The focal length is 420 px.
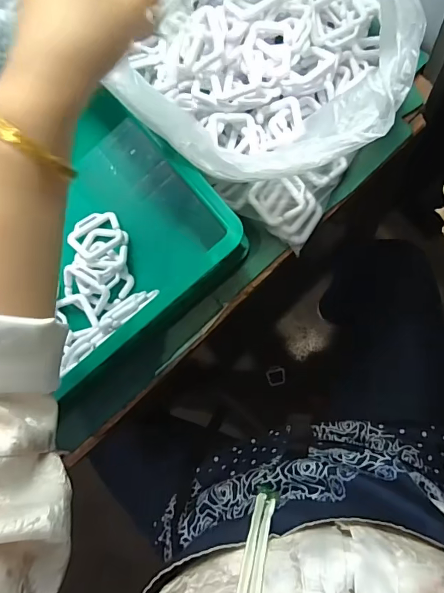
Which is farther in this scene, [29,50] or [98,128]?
[98,128]

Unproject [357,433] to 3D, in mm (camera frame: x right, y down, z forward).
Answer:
(177, 175, 522)

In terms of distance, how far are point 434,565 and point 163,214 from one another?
392mm

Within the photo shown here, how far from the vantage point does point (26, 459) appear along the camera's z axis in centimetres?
26.5

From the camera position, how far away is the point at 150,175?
1.561 feet

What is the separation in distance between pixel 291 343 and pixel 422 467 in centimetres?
73.8

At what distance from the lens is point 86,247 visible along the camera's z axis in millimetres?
462

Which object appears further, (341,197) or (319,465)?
(341,197)

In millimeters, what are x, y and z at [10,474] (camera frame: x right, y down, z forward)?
(-115, 100, 255)

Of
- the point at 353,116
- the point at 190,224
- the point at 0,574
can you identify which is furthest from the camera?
the point at 190,224

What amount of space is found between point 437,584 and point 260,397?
1031 mm

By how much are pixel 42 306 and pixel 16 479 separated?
0.10 m

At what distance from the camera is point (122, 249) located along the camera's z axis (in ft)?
1.49

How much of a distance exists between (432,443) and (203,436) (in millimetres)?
341

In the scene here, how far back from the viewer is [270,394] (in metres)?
1.23

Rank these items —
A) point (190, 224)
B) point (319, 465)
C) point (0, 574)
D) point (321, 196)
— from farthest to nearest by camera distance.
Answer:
point (190, 224)
point (321, 196)
point (319, 465)
point (0, 574)

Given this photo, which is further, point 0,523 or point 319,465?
point 319,465

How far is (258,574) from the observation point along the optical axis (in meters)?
0.22

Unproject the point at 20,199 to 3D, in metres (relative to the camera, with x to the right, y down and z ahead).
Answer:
(-0.114, -0.056, 0.262)

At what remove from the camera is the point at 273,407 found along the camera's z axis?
4.004 feet

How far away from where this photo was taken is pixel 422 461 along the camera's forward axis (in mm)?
485

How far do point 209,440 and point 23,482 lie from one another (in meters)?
0.44

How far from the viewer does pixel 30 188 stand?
263mm
